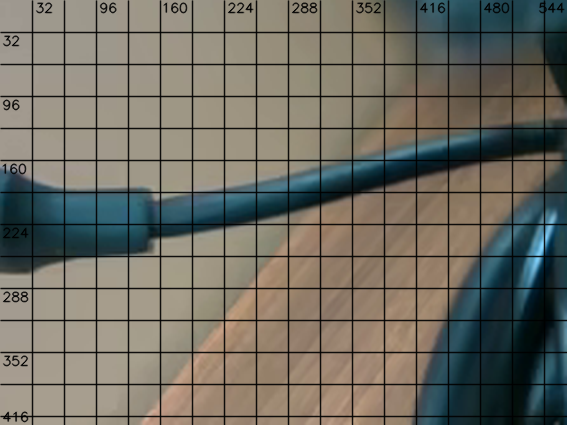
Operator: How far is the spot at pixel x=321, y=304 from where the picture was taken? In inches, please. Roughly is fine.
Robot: 23 inches.
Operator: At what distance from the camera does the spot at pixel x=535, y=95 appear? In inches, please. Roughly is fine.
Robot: 24 inches.
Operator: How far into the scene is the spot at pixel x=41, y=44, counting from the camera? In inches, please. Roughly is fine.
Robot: 22 inches.
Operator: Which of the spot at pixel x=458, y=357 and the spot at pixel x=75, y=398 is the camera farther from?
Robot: The spot at pixel x=75, y=398.
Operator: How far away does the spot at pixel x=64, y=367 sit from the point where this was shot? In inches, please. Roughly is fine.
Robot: 24 inches.
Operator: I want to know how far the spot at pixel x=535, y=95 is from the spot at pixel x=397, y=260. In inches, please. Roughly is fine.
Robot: 7 inches.
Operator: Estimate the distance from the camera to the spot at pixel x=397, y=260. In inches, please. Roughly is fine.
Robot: 23 inches.
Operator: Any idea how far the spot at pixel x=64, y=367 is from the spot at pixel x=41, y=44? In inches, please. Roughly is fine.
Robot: 9 inches.
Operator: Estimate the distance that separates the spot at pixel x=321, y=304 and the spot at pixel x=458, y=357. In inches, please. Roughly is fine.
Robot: 20 inches.
